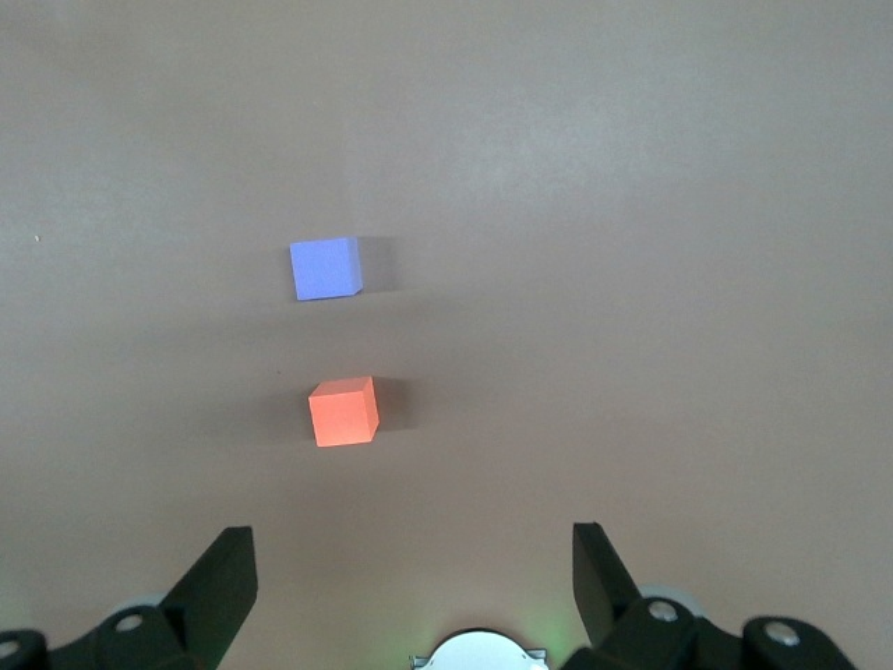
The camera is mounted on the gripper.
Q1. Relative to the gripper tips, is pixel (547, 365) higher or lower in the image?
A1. Higher.

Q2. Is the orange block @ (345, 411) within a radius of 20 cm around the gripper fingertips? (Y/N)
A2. N.

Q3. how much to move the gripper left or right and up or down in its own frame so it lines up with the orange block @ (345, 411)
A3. 10.0 cm to the left, 7.1 cm down.

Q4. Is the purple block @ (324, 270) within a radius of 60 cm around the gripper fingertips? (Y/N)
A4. Y.

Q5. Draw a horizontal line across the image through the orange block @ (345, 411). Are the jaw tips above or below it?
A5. Below.

